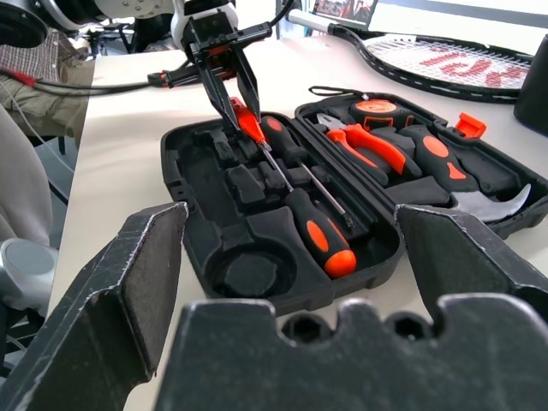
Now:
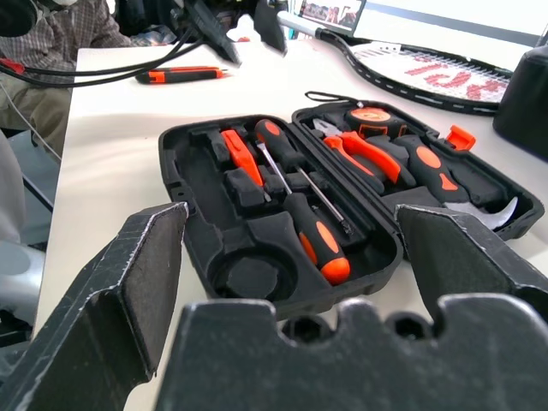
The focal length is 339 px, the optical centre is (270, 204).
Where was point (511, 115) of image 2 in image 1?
[531, 101]
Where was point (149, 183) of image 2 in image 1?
[152, 182]
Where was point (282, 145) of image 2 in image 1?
[285, 140]
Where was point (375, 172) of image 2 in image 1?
[379, 164]
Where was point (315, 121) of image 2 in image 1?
[319, 115]
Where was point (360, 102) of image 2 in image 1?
[365, 94]
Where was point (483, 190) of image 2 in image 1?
[494, 178]
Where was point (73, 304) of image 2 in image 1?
on the gripper
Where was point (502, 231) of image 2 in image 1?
[513, 219]
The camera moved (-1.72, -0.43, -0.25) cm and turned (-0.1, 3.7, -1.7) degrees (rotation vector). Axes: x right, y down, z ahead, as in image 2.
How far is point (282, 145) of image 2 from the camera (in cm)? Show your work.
Same point in image 1: (285, 140)
Lens distortion: small
Without the rotation = (285, 140) rotated by (0.1, -3.7, 1.7) degrees = (265, 140)
Shift in x = 265 - 282 = -17 px
Pixels from centre = 265 - 270 = -5 px
Depth = (focal length * move right - pixels from centre * move ahead) / shift = (339 * (-1.72) - (-5) * (-0.25)) / (-17) = (-583.08 - 1.25) / (-17) = -584.33 / (-17) = 34.4 cm
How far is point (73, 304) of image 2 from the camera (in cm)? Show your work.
Same point in image 1: it moves with the camera, so can't triangulate
Depth ~ 5.8 cm
